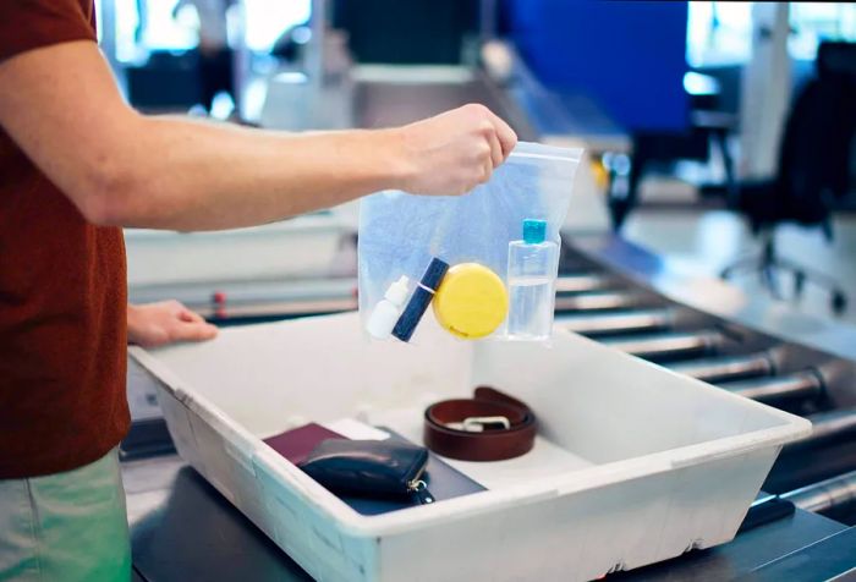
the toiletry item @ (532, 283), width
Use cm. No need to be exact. around 4 cm
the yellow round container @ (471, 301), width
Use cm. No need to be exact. around 7 cm
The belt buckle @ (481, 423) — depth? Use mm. around 1498 mm
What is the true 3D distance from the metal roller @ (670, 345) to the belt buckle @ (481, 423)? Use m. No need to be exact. around 0.54 m
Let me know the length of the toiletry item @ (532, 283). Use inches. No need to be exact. around 4 in
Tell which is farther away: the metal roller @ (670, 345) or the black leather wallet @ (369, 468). the metal roller
